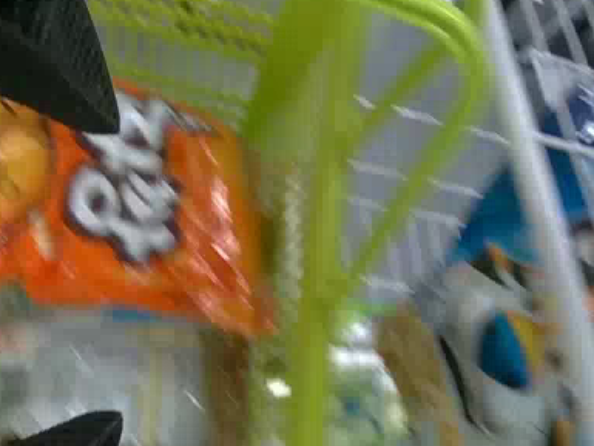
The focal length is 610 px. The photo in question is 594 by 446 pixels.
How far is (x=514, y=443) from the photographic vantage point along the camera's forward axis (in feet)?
1.171

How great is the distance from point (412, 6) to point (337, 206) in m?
0.126

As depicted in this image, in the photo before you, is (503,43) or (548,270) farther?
(503,43)

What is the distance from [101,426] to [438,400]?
11.97 inches

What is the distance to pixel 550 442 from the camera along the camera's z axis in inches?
13.36

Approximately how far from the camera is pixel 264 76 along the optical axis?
1.371 feet

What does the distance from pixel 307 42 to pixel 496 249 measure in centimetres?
18.4

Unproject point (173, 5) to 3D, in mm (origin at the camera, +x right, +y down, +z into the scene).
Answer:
(-74, -133, 391)

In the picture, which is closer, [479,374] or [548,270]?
[548,270]

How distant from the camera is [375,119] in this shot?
0.284 m

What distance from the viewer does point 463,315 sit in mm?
405

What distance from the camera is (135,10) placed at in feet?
1.298

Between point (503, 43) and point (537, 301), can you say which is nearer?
point (503, 43)

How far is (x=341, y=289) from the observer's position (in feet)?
0.869

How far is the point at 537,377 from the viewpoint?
0.354 meters

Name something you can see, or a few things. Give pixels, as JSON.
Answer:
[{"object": "pale package", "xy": [87, 394]}]

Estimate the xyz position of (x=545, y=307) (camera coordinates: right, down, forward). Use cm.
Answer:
(15.5, 5.3, 36.3)
